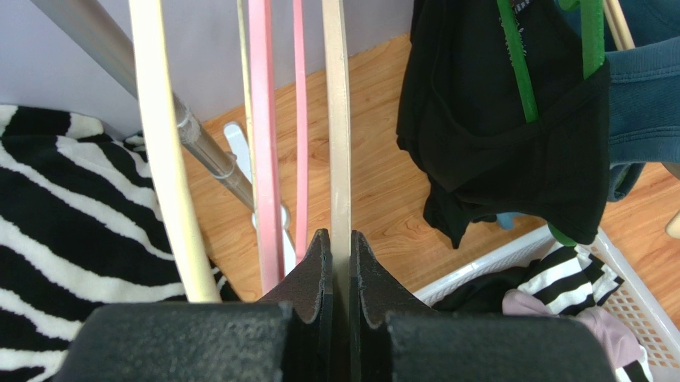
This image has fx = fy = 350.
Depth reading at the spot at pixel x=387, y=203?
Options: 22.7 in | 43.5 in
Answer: 22.7 in
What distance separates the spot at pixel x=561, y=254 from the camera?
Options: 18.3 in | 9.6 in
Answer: 18.3 in
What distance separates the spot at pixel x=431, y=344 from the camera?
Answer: 1.2 in
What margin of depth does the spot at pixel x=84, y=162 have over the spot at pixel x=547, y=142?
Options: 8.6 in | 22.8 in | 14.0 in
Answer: 8.6 in
